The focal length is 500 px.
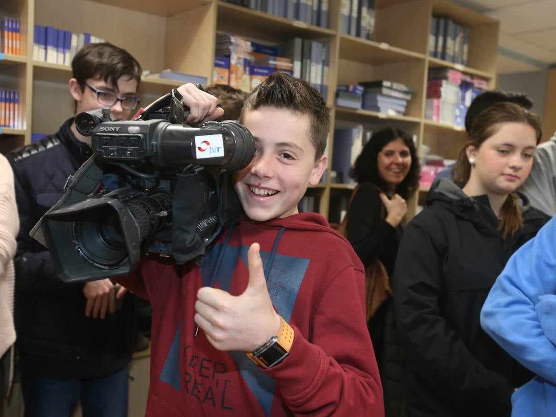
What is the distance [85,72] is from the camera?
5.78 ft

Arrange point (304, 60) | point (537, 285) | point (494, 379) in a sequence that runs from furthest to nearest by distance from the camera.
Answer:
point (304, 60) → point (494, 379) → point (537, 285)

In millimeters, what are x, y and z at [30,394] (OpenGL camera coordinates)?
(-808, -605, -1612)

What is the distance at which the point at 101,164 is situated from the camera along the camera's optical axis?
75cm

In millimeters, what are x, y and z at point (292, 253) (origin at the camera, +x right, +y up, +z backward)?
(25, -78, -872)

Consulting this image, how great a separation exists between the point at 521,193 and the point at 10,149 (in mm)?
2205

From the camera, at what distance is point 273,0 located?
2.90m

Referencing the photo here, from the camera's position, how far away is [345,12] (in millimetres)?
3250

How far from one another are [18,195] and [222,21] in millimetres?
1753

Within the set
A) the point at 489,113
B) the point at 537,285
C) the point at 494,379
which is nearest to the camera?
the point at 537,285

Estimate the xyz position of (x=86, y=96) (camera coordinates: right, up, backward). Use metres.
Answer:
(-0.69, 0.40, -1.78)

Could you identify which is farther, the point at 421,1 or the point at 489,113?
the point at 421,1

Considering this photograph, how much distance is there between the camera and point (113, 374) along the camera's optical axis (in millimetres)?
1716

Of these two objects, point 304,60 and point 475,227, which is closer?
point 475,227

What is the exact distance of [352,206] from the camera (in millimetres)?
2410

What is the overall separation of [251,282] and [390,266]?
1.76 meters

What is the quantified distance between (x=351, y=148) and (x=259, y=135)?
101 inches

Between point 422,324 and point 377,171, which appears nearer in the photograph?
point 422,324

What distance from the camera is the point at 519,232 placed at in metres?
1.59

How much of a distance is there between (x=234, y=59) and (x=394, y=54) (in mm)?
1401

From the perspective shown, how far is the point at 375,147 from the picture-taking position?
275cm

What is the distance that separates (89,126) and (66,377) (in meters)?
1.19

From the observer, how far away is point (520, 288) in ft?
3.55
